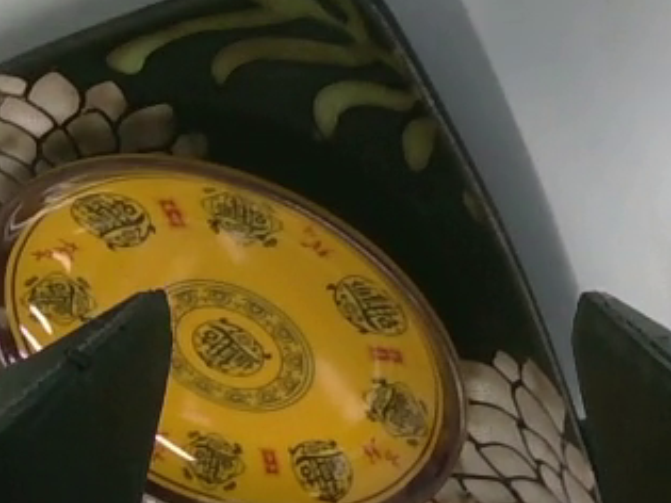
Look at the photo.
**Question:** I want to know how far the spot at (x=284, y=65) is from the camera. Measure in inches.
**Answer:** 7.5 in

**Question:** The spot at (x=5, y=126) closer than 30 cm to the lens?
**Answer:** yes

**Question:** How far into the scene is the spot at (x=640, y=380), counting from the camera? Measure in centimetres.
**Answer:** 11.3 cm

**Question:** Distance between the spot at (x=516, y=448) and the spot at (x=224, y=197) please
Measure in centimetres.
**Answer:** 11.0 cm

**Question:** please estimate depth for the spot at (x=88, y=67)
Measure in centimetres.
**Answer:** 20.3 cm

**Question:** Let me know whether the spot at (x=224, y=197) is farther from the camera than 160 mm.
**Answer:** yes

